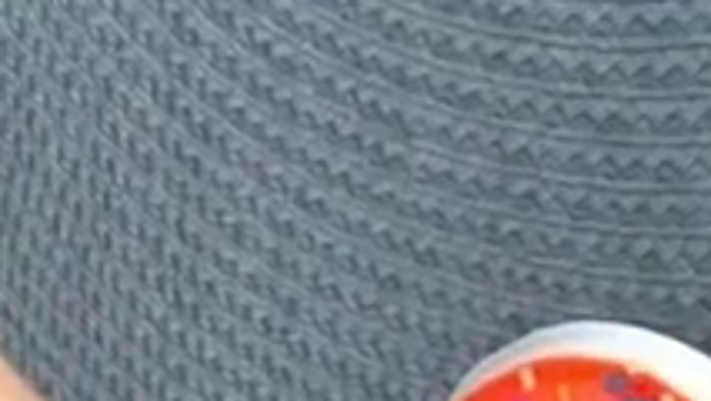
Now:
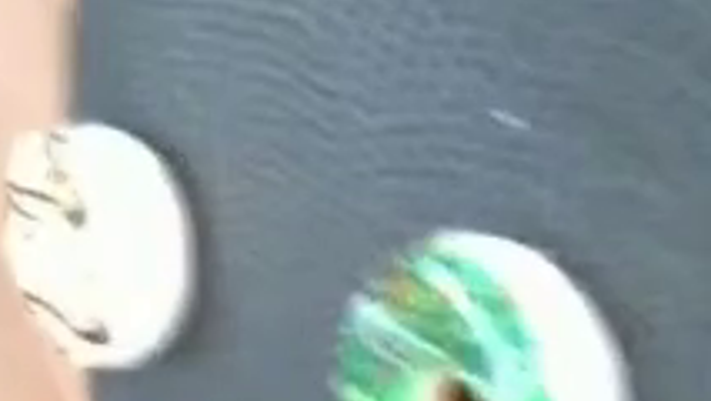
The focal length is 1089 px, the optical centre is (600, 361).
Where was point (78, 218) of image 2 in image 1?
out of view
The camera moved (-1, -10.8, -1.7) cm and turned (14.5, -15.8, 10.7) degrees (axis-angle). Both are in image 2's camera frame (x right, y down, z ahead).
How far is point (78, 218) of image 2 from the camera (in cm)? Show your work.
Match in image 1: out of view, so can't triangulate
Depth ≈ 21.4 cm
